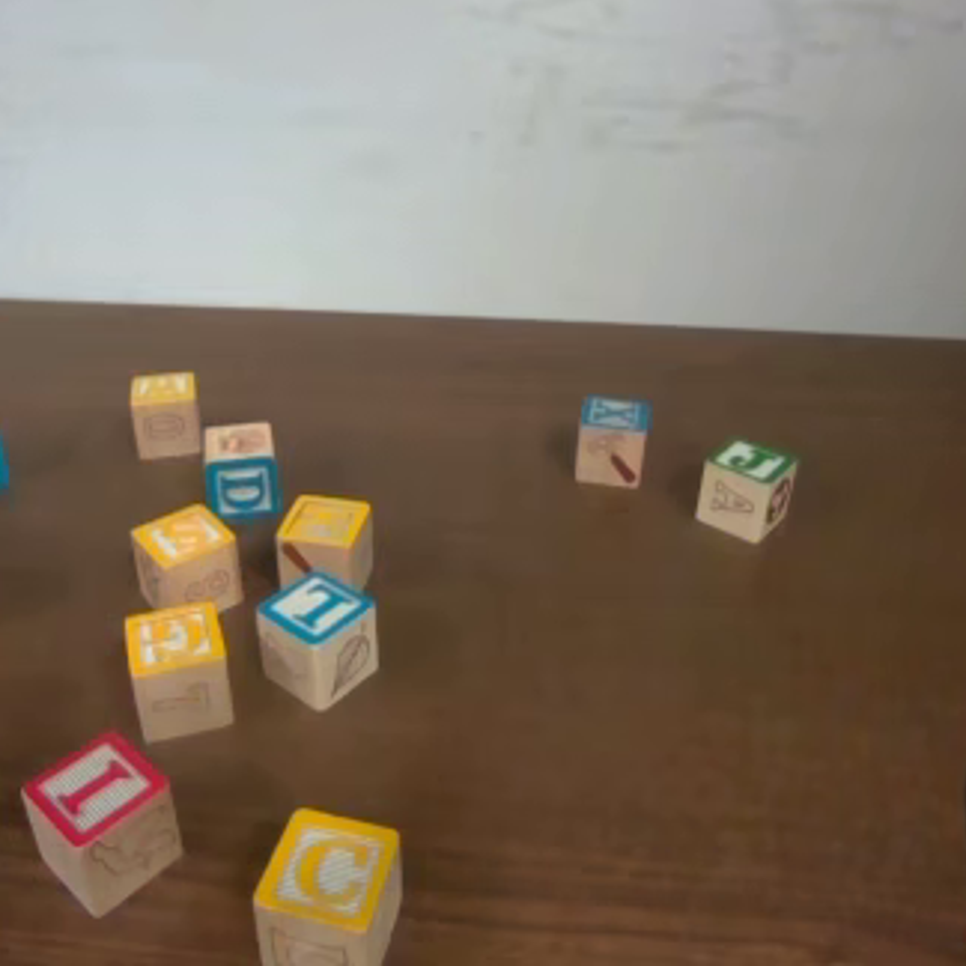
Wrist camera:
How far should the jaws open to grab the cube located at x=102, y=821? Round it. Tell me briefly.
roughly 4 centimetres

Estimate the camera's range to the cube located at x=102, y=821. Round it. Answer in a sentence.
It's 26 centimetres away.

